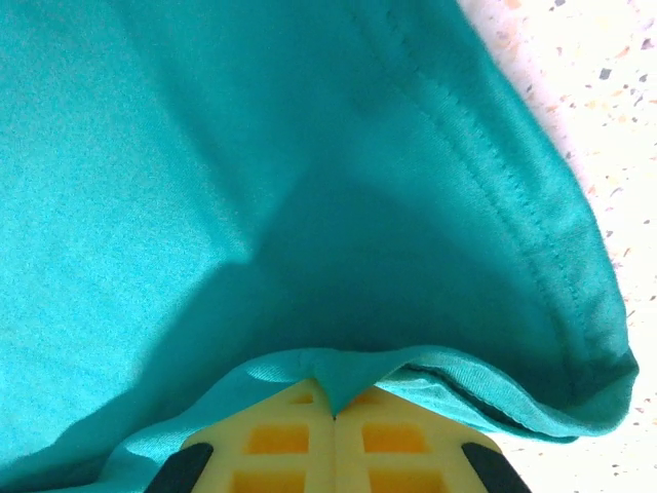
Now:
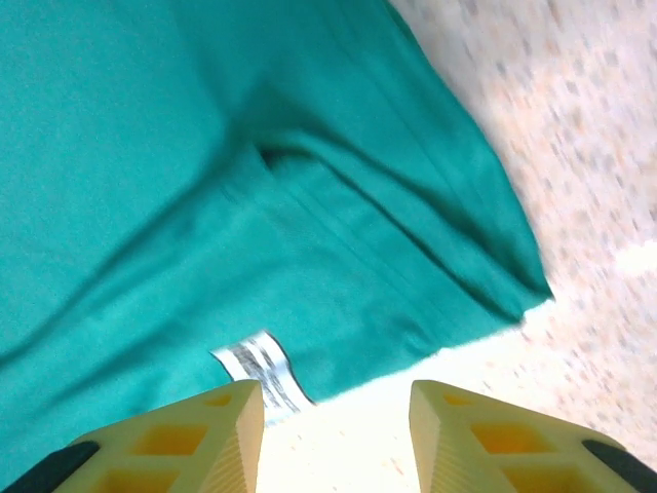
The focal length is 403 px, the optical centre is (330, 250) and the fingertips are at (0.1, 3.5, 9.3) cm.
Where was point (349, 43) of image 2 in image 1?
[399, 61]
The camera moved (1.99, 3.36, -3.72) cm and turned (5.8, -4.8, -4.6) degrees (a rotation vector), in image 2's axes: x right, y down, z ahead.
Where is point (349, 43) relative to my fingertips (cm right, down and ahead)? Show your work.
Match in image 1: (399, 61)
Lens distortion: small
Corrected for the turn = (399, 61) rotated by (-5.8, 4.8, 4.6) degrees = (444, 113)
Disparity in x = 444 - 349 = 95 px
Pixels from centre = 444 - 330 = 114 px
Depth = (focal length · move right - pixels from centre · move ahead) / disparity = (403 · 1.99 - 114 · (-3.72)) / 95 = (801.97 - (-424.08)) / 95 = 1226.05 / 95 = 12.9 cm
Right of the camera = (x - centre x) · depth / focal length = (349 - 330) · 12.9 / 403 = 0.6 cm
Down from the camera = (y - centre y) · depth / focal length = (43 - 250) · 12.9 / 403 = -6.6 cm
From the fingertips = (right, down, depth) - fingertips = (0.6, -6.6, 12.9) - (0.1, 3.5, 9.3) = (0.5, -10.1, 3.6) cm
Is that point where the fingertips would close? no
